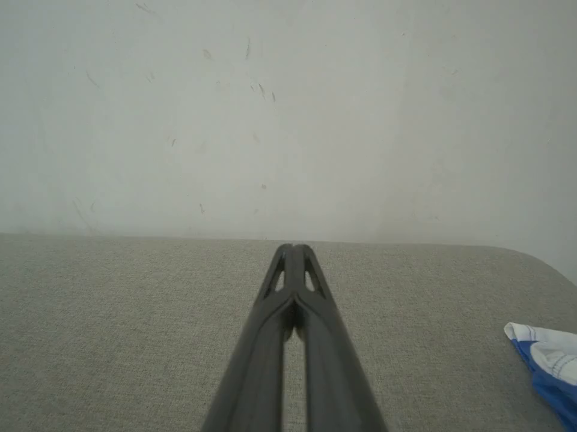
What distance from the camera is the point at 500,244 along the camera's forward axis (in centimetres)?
55.1

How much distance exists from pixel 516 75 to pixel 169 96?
52.8 centimetres

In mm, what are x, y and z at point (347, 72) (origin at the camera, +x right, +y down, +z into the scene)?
(88, -213, 435)

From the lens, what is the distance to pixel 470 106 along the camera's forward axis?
17.25 inches

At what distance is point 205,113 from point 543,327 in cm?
52.5

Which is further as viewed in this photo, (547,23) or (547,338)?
(547,23)

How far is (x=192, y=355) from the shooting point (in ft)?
0.835

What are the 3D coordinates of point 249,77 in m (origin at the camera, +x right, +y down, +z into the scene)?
(-0.060, -0.212, 0.454)

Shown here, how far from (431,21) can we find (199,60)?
336 millimetres

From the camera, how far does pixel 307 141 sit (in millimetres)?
496

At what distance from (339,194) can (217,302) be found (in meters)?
0.309

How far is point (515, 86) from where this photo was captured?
0.415 metres

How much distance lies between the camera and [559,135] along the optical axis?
1.448 feet

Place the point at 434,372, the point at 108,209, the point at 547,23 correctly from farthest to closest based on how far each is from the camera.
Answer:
1. the point at 108,209
2. the point at 547,23
3. the point at 434,372

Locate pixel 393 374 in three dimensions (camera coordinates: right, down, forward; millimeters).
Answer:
(86, 130, 239)

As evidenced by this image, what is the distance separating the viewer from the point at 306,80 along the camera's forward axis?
0.447 m

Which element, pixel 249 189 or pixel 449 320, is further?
pixel 249 189

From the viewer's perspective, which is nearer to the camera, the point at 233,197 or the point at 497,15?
the point at 497,15

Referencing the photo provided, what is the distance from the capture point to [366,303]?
1.030 feet

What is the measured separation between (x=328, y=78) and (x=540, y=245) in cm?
50.3

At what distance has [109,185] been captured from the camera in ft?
1.915

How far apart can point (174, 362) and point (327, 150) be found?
1.247ft

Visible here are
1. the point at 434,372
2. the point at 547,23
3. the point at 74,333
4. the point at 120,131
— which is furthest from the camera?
the point at 120,131
